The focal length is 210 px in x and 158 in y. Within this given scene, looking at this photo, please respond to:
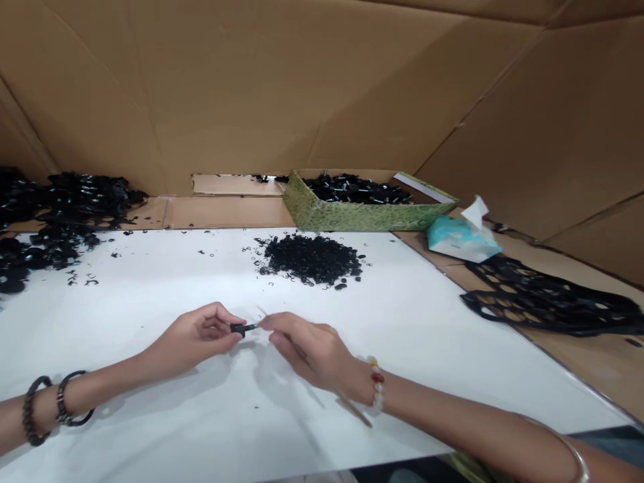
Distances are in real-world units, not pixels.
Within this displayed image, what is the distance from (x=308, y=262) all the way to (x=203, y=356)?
0.26 m

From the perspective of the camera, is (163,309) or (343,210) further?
(343,210)

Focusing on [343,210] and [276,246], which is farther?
[343,210]

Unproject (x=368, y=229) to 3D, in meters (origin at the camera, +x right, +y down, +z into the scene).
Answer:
(0.096, -0.038, 0.572)

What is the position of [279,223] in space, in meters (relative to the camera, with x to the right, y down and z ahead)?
(-0.098, -0.058, 0.512)

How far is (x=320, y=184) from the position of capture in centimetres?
56.9

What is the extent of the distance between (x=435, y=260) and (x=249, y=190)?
0.50m

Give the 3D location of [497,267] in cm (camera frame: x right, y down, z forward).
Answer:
(31.3, 6.8, 58.2)

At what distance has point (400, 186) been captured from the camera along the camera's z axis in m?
0.69

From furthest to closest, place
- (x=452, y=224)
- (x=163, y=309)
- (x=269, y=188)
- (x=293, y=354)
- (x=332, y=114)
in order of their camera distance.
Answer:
(x=269, y=188) → (x=452, y=224) → (x=332, y=114) → (x=163, y=309) → (x=293, y=354)

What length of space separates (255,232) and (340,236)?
0.644 ft

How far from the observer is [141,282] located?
264 millimetres

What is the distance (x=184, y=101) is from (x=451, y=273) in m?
0.68

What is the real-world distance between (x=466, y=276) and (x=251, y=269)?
1.347ft

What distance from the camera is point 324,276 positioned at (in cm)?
40.2

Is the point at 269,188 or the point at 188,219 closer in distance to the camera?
the point at 188,219

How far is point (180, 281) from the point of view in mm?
294

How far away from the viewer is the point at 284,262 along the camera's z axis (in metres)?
0.40

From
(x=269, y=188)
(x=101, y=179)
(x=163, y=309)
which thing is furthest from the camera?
(x=269, y=188)

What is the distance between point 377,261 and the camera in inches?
19.66

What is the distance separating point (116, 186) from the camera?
1.083 feet

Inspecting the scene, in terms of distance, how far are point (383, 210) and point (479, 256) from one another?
217mm

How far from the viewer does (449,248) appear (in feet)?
1.83
